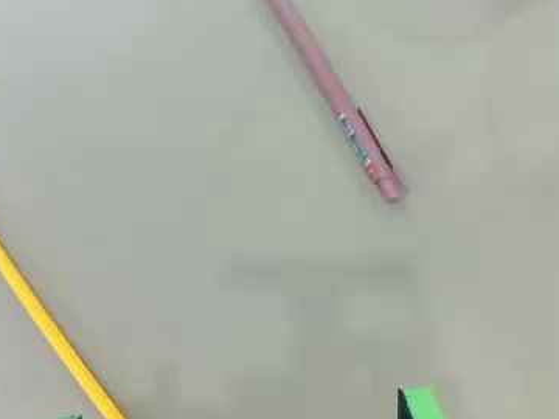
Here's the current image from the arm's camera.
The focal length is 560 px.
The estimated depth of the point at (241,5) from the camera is 28 cm.
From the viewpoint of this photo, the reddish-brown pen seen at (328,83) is 26 cm away.
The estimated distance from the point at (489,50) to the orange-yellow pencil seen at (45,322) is 26 cm.
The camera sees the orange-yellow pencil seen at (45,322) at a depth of 25 cm.
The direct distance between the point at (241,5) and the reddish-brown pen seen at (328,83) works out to 6 cm.
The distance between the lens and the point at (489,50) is 26 cm.
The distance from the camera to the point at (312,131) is 26 cm.
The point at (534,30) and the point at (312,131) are 13 cm apart.
